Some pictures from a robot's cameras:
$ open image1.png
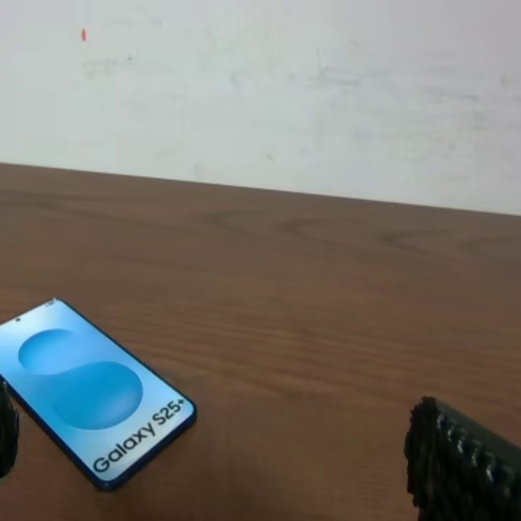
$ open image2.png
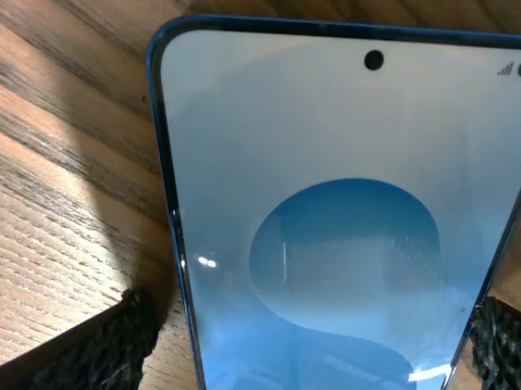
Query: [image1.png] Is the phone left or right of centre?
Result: left
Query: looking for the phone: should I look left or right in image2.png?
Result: right
